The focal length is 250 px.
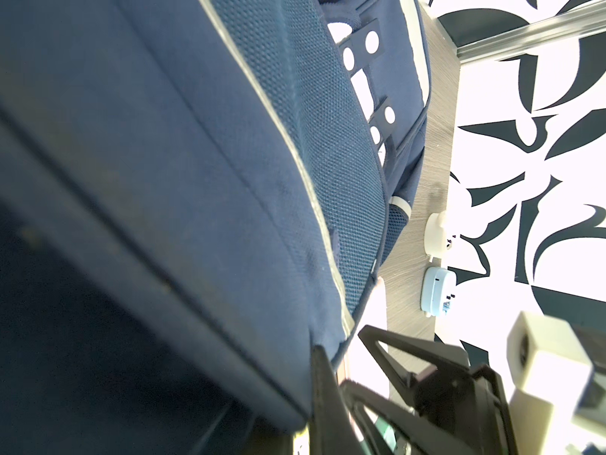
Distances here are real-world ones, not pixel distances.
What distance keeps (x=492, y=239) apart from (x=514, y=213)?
0.068 metres

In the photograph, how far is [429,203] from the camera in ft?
1.705

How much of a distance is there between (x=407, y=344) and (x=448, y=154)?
1.622ft

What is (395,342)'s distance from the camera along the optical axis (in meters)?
0.210

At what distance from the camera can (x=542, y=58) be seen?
517 mm

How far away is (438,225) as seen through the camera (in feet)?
1.632

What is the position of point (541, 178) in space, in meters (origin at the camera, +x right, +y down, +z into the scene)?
(0.487, -0.094, 0.528)

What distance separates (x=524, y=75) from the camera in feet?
1.764

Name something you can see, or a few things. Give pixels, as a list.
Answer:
- bag (162,197)

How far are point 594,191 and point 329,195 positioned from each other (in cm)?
63.3

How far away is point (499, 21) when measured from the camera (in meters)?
0.501

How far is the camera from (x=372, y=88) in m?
0.196

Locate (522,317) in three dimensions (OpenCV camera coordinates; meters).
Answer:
(0.121, 0.047, 0.145)

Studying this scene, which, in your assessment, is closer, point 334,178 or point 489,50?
point 334,178

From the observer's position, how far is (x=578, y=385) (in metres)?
0.119

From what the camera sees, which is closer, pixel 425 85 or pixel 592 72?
pixel 425 85

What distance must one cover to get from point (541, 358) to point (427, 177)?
419 millimetres
